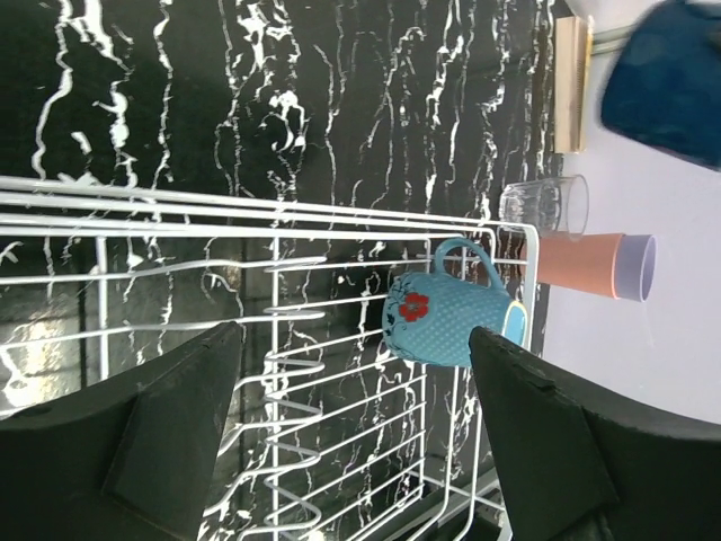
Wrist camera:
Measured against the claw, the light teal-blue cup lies right.
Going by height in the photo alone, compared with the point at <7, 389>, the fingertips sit higher.
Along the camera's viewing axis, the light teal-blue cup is 359 millimeters out.
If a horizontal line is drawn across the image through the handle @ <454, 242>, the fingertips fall below it.
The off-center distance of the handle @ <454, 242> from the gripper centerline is 87 millimeters right.
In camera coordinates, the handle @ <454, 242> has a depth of 414 millimeters.
